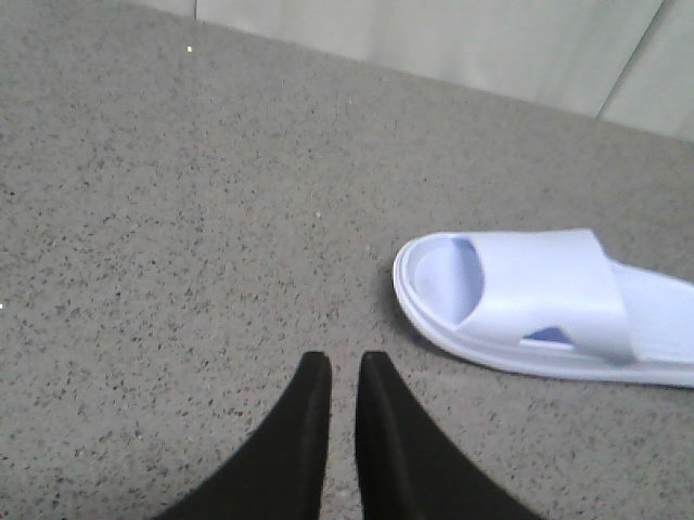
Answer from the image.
- Left of the end effector or right of it, where's the slipper seen at (536,303)?
- right
- How far forward, along the gripper's axis, is the slipper seen at (536,303) from the tips of the jaws? Measure in millimeters. No need to be exact. Don't use digits.
- one hundred seventy-two millimetres
